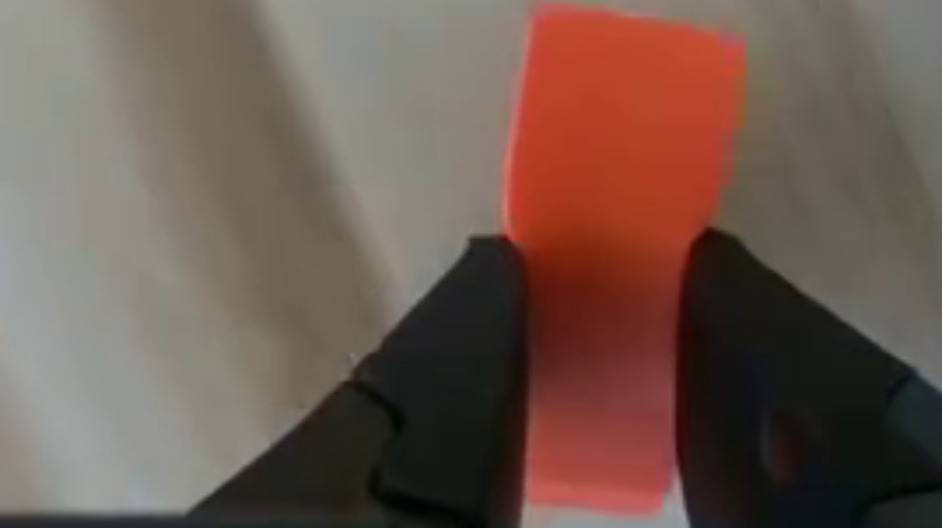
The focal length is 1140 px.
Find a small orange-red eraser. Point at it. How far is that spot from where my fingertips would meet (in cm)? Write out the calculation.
Where the fingertips would meet: at (606, 296), depth ≈ 11.0 cm
Small orange-red eraser: at (625, 124), depth ≈ 9.4 cm
Ahead = object depth - fingertip depth = 9.4 - 11.0 = -1.6 cm
Right of the fingertips ≈ 0.0 cm
Down from the fingertips ≈ -1.7 cm
Distance = sqrt(ahead^2 + right^2 + down^2) = sqrt((-1.6)^2 + 0.0^2 + (-1.7)^2) = 2.3 cm
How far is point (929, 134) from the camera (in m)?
0.120
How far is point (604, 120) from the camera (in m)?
0.094
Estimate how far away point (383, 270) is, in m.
0.124
